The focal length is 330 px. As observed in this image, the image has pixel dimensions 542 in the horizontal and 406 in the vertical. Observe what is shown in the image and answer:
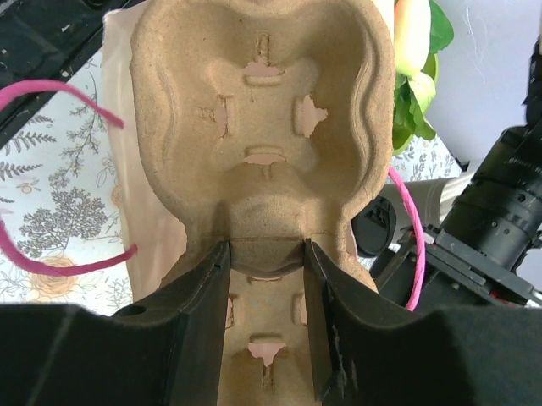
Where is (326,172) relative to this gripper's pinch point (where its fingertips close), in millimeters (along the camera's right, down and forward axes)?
(28, -35, 12)

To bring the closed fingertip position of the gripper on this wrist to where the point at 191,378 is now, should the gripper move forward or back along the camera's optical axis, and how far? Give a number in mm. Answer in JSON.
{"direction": "back", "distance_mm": 76}

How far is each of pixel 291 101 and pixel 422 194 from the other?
38.1 centimetres

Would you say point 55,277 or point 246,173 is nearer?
point 246,173

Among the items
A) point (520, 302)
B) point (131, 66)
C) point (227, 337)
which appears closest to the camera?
point (131, 66)

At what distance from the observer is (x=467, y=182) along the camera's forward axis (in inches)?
18.01

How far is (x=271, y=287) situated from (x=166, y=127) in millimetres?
87

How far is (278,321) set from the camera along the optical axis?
16.4 cm

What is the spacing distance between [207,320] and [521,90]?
0.779m

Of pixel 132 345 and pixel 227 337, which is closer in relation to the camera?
pixel 132 345

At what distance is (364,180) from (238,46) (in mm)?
82

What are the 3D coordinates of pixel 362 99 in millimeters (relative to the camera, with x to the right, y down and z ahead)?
(37, -44, 135)

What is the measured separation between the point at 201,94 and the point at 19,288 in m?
0.297

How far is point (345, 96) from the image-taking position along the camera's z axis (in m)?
0.142

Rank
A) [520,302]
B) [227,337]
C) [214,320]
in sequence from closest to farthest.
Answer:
[214,320] → [227,337] → [520,302]

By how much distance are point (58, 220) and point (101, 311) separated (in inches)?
4.21

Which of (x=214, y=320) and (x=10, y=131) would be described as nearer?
(x=214, y=320)

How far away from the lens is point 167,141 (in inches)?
5.36

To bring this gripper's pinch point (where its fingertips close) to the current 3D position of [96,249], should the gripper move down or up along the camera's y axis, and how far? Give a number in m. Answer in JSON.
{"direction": "down", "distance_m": 0.028}

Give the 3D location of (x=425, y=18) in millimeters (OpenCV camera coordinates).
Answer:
(223, -273, 476)

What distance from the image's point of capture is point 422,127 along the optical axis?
1.657 ft

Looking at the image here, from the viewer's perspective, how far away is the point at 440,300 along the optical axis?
21.7cm

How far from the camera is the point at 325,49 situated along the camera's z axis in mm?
148

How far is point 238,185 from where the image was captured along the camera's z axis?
157 millimetres

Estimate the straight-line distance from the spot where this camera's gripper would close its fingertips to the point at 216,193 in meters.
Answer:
0.035

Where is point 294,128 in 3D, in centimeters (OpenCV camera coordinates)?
(1.2, -4.1, 17.4)

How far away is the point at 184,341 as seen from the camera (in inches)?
2.60
